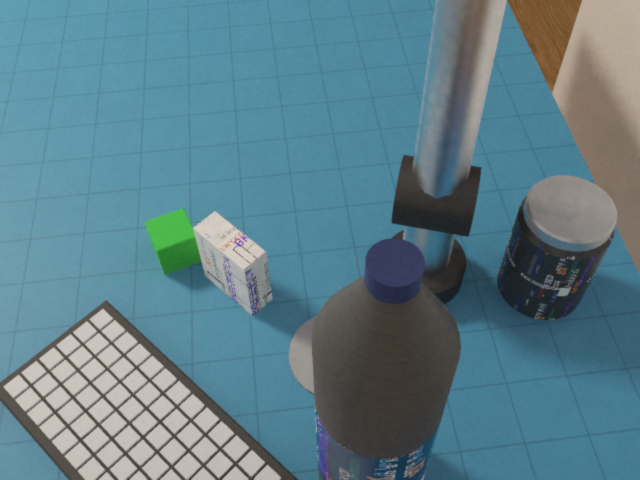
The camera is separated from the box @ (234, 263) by 0.637 m.
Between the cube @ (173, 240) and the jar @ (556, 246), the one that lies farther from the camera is the cube.
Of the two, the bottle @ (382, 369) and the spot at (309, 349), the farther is the spot at (309, 349).
